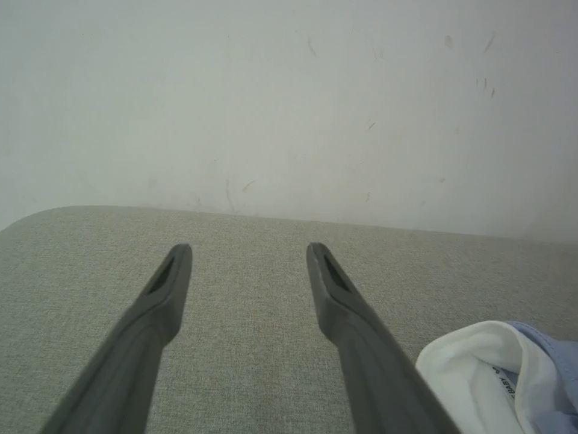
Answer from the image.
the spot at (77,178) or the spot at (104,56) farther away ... The spot at (77,178)
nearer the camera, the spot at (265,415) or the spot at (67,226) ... The spot at (265,415)
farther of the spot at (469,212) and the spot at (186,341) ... The spot at (469,212)
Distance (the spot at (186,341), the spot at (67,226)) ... 10.1 inches
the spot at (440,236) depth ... 16.6 inches
